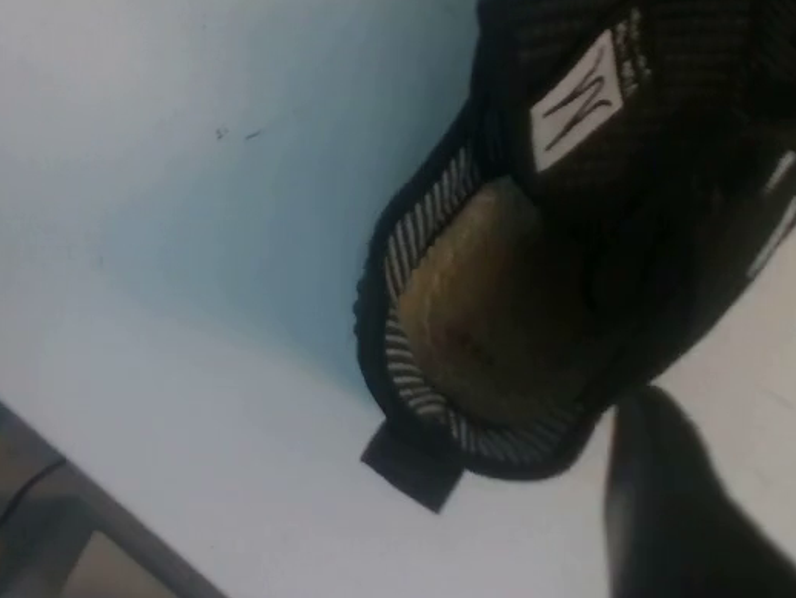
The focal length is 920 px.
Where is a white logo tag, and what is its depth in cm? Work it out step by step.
Position in the image: (580, 106)
Edge pixels: (533, 153), (617, 66)
Span in the image = √((617 - 533)² + (153 - 66)²) = 121 px
Real span ≈ 2.9 cm
Depth = focal length × real span / span in the image = 920 × 2.9 / 121 = 22.0 cm
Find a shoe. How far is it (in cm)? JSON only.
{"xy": [692, 68], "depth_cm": 23.6}
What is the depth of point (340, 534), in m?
0.316
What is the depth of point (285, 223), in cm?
31.1
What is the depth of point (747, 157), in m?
0.233
